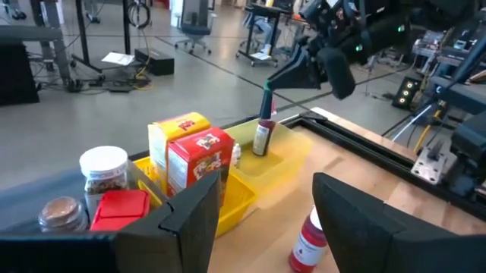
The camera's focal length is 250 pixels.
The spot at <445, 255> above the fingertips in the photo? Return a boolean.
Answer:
false
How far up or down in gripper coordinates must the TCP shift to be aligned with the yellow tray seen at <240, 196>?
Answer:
5.5 inches down
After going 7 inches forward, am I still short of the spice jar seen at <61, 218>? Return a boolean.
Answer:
false
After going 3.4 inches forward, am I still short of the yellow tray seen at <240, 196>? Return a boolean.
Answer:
true
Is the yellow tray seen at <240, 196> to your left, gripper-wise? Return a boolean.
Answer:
true
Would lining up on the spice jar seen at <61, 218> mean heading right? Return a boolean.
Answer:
false
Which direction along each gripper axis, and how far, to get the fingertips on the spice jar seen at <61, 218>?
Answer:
7.6 inches left / 4.1 inches down / 4.1 inches forward
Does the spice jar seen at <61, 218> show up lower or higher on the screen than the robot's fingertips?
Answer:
lower
